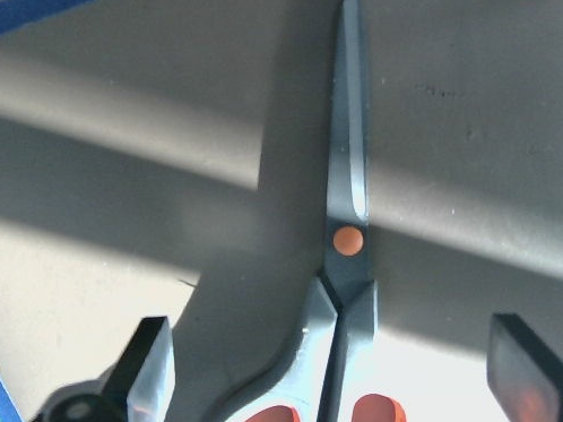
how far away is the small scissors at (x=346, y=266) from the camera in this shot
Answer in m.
I'd estimate 0.180 meters.
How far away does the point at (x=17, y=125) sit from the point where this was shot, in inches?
6.9 inches, roughly.
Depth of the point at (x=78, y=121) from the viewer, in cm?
17.5 centimeters, roughly.
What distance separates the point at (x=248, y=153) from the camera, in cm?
17.7 centimeters, roughly.
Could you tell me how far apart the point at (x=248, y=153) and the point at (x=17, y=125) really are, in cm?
About 7.7 centimeters, straight-line.
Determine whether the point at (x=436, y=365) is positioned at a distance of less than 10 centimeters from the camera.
No.
